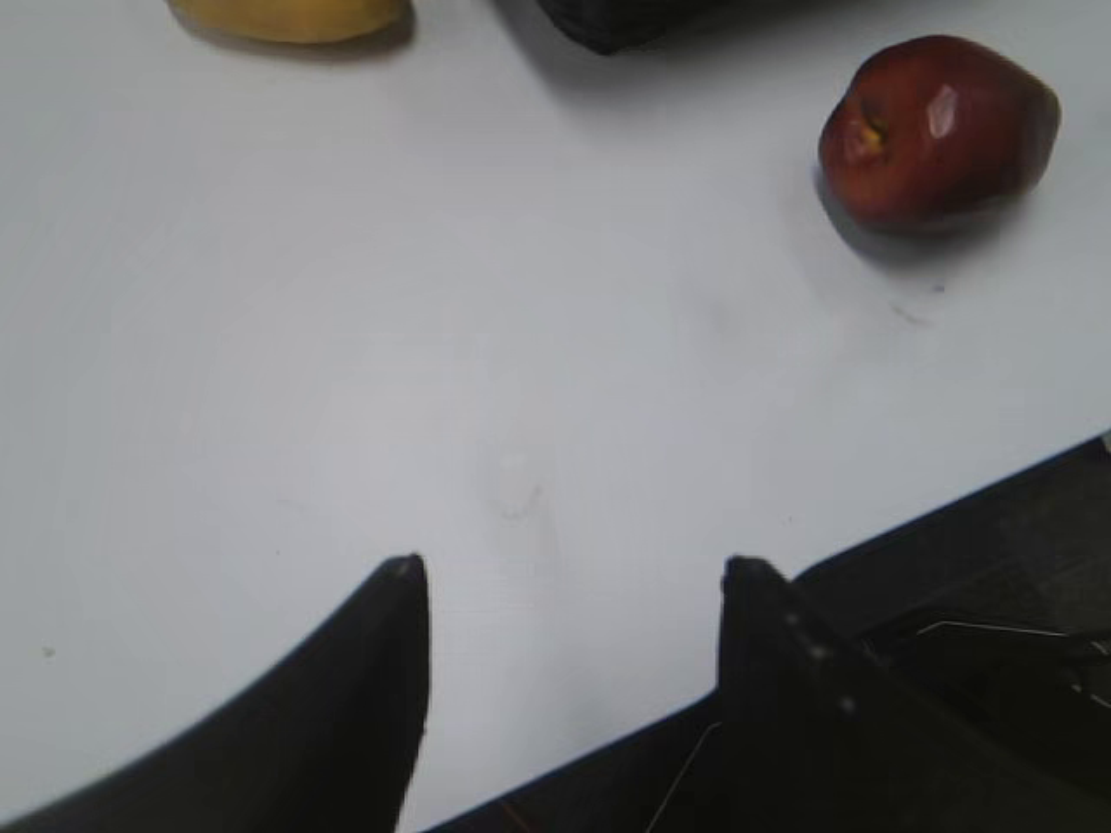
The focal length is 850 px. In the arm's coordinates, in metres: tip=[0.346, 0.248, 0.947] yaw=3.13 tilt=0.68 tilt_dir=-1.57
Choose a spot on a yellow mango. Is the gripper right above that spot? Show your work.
Yellow mango: pixel (302, 26)
Going straight down, the gripper lands at: (568, 643)
Error right in the image ≈ -0.116 m
Error up in the image ≈ 0.258 m
Image right, in the arm's axes = (cos(yaw), sin(yaw)) = (cos(3.13), sin(3.13)) = (-1.000, 0.012)
Image up, in the arm's axes = (-sin(yaw), cos(yaw)) = (-0.012, -1.000)
Move = error right * image right + error up * image up = -0.116 * (-1.000, 0.012) + 0.258 * (-0.012, -1.000) = (0.113, -0.259) m
Target = tip + move = (0.346, 0.248) + (0.113, -0.259) = (0.459, -0.011) m
Length of the move = sqrt(0.113^2 + (-0.259)^2) = 0.283 m
Lined up (within 0.02 m)? 0.283 >= 0.02, so no
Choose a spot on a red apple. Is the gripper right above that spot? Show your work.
Red apple: pixel (940, 134)
Going straight down, the gripper lands at: (568, 643)
Error right in the image ≈ 0.130 m
Error up in the image ≈ 0.172 m
Image right, in the arm's axes = (cos(yaw), sin(yaw)) = (cos(3.13), sin(3.13)) = (-1.000, 0.012)
Image up, in the arm's axes = (-sin(yaw), cos(yaw)) = (-0.012, -1.000)
Move = error right * image right + error up * image up = 0.130 * (-1.000, 0.012) + 0.172 * (-0.012, -1.000) = (-0.132, -0.170) m
Target = tip + move = (0.346, 0.248) + (-0.132, -0.170) = (0.214, 0.078) m
Length of the move = sqrt((-0.132)^2 + (-0.170)^2) = 0.215 m
Lined up (within 0.02 m)? 0.215 >= 0.02, so no
